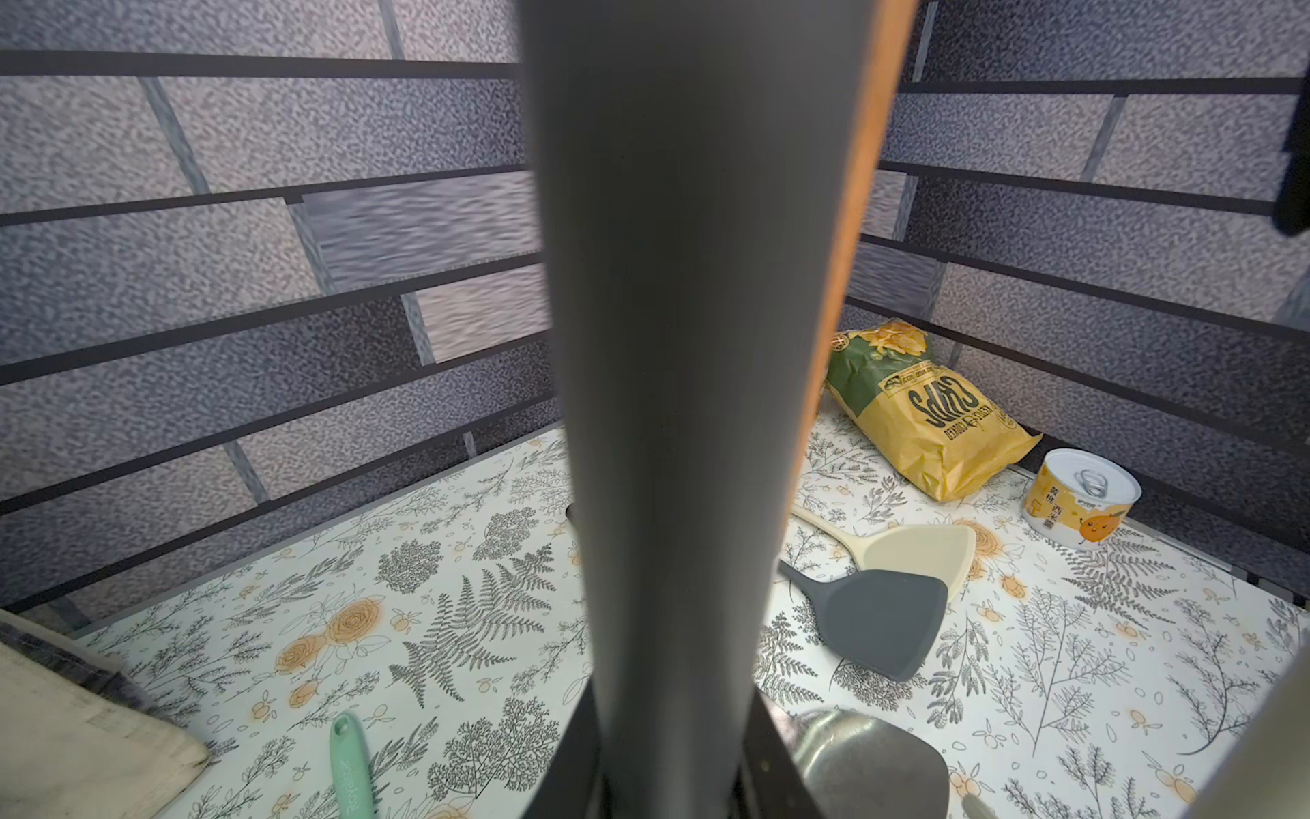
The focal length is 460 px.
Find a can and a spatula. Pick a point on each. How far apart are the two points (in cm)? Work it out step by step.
Can: at (1085, 490), depth ≈ 43.8 cm
Spatula: at (880, 609), depth ≈ 37.1 cm
Gap in the image plane ≈ 24.1 cm
Depth gap = 43.8 − 37.1 = 6.7 cm
Total distance = √(gap in the image plane² + depth gap²) = √(24.1² + 6.7²) = 25.0 cm
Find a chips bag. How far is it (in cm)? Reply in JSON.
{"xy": [948, 439], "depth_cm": 52.4}
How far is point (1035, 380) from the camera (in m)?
0.58
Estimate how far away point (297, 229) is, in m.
0.41
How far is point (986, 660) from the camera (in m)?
0.37
